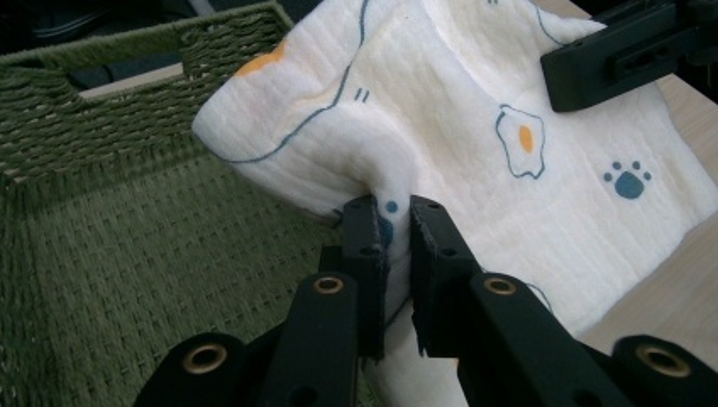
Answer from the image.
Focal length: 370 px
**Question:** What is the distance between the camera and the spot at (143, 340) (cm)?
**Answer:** The estimated depth of the spot at (143, 340) from the camera is 26.9 cm.

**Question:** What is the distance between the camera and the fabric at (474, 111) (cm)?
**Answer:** The estimated depth of the fabric at (474, 111) from the camera is 10.8 cm.

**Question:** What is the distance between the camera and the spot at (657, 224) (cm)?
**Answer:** The estimated depth of the spot at (657, 224) from the camera is 13.6 cm.

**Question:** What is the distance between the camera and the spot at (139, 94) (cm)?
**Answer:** The estimated depth of the spot at (139, 94) from the camera is 30.9 cm.

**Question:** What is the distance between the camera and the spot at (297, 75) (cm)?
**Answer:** The estimated depth of the spot at (297, 75) from the camera is 9.4 cm.

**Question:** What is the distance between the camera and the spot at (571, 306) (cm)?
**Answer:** The estimated depth of the spot at (571, 306) from the camera is 11.2 cm.

